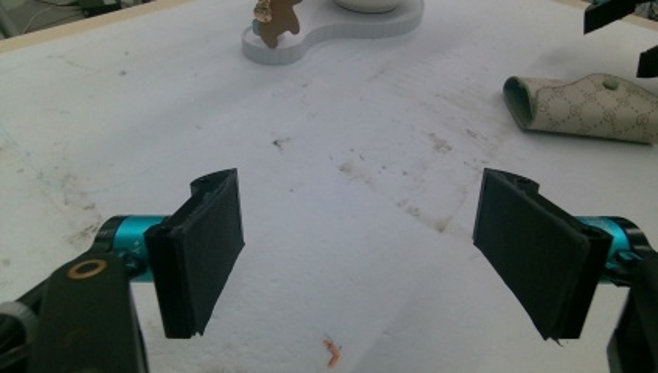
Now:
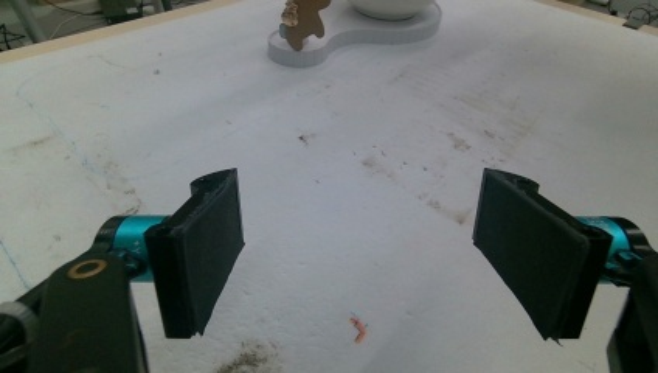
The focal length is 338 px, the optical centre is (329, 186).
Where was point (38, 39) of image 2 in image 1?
[10, 33]
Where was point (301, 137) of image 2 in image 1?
[276, 142]
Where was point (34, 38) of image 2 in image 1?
[6, 32]
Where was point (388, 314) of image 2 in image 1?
[364, 334]
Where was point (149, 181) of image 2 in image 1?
[111, 194]
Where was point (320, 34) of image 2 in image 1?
[295, 31]
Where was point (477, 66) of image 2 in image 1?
[460, 60]
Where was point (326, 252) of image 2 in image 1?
[299, 268]
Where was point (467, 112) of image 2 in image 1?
[450, 110]
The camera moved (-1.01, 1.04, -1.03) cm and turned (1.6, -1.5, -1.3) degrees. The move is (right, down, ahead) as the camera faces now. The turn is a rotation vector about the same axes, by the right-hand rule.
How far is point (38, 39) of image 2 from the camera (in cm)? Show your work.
Same point in image 1: (10, 33)
Lens distortion: small
With the camera's turn undone = (10, 33) rotated by (-1.6, 1.5, 1.3) degrees = (33, 41)
Disparity in x = 33 − 38 = -5 px, too small to triangulate
Estimated depth ≈ 135.9 cm
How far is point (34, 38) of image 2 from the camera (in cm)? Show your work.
Same point in image 1: (6, 32)
Lens distortion: small
With the camera's turn undone = (6, 32) rotated by (-1.6, 1.5, 1.3) degrees = (30, 40)
Disparity in x = 30 − 34 = -4 px, too small to triangulate
Estimated depth ≈ 135.6 cm
